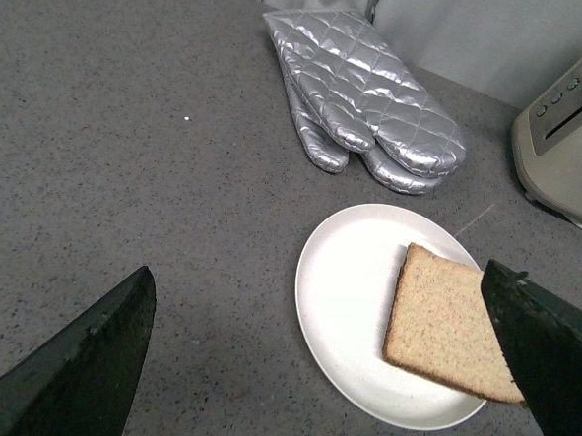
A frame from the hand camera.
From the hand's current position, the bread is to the right.
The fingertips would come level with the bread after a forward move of 141 mm.
